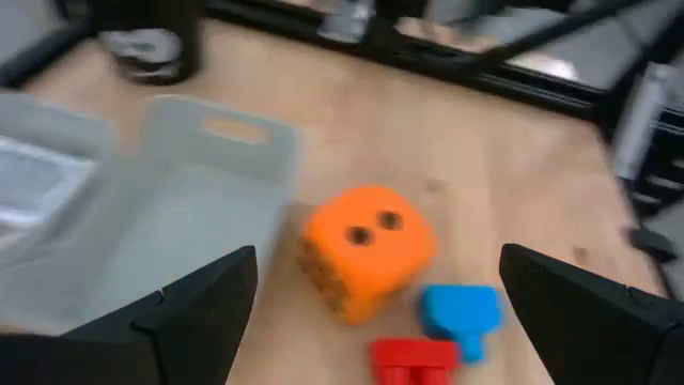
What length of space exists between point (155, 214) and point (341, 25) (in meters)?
0.388

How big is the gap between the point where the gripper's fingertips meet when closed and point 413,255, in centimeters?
14.6

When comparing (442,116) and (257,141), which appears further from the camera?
(442,116)

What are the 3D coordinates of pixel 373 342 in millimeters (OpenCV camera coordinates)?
(22, 112, 264)

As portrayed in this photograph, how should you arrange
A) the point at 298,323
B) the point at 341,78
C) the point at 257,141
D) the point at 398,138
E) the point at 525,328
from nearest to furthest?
the point at 525,328 < the point at 298,323 < the point at 257,141 < the point at 398,138 < the point at 341,78

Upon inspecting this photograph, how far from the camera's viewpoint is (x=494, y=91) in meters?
0.524

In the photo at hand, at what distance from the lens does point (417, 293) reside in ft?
1.037

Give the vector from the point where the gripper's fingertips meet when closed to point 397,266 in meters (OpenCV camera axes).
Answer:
(0.026, 0.030, 0.130)

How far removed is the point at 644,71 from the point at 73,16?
770 mm

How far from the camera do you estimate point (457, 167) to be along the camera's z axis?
0.423 meters

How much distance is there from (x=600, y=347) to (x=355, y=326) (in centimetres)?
23.7

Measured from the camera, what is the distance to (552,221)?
15.60 inches

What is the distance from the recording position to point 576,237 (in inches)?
15.29

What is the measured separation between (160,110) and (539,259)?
0.304m

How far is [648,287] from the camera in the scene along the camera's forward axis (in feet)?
1.193

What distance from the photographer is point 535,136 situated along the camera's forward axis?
48.6 cm

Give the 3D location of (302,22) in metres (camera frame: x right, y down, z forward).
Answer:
(-0.064, -0.263, 0.524)

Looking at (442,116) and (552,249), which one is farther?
(442,116)

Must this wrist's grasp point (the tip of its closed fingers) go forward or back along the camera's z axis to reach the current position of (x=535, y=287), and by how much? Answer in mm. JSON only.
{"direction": "back", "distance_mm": 21}

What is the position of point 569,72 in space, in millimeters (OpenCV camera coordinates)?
(385, -213, 589)

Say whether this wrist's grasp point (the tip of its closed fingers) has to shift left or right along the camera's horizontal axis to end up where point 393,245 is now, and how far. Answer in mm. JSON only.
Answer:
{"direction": "right", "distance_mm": 25}

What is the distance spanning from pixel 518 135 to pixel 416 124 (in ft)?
0.497

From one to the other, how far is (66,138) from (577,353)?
0.365 m

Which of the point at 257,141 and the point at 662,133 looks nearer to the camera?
the point at 257,141

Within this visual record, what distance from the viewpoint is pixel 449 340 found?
0.278m

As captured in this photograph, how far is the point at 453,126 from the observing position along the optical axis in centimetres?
46.6

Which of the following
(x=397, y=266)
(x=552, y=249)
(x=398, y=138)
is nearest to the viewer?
(x=397, y=266)
